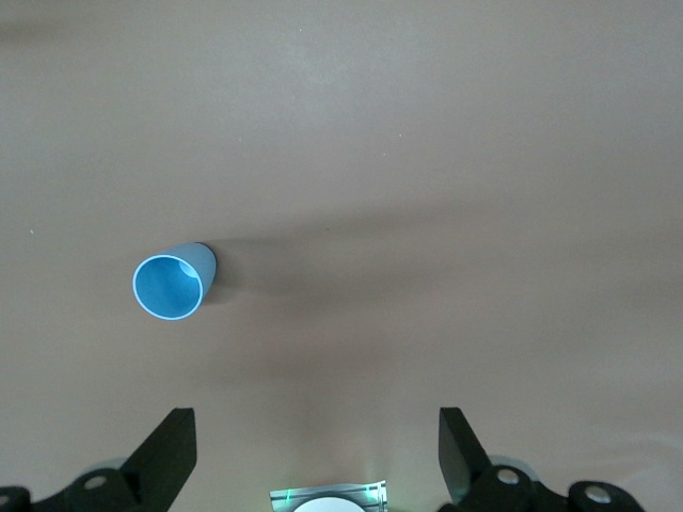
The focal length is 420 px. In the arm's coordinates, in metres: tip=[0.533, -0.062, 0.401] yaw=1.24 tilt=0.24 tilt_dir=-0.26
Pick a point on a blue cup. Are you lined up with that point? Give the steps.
Blue cup: at (172, 282)
Where the gripper would land: (330, 209)
Offset right in the image ≈ -0.207 m
Offset up in the image ≈ -0.083 m
Image right, in the arm's axes = (cos(yaw), sin(yaw)) = (cos(1.24), sin(1.24)) = (0.325, 0.946)
Image up, in the arm's axes = (-sin(yaw), cos(yaw)) = (-0.946, 0.325)
Move = offset right × image right + offset up × image up = -0.207 × (0.325, 0.946) + (-0.083) × (-0.946, 0.325) = (0.011, -0.223) m
Goal = tip + move = (0.533, -0.062) + (0.011, -0.223) = (0.544, -0.285) m
Distance to move = √(0.011² + (-0.223)²) = 0.223 m
Lined up (within 0.02 m)? 0.223 ≥ 0.02, so no
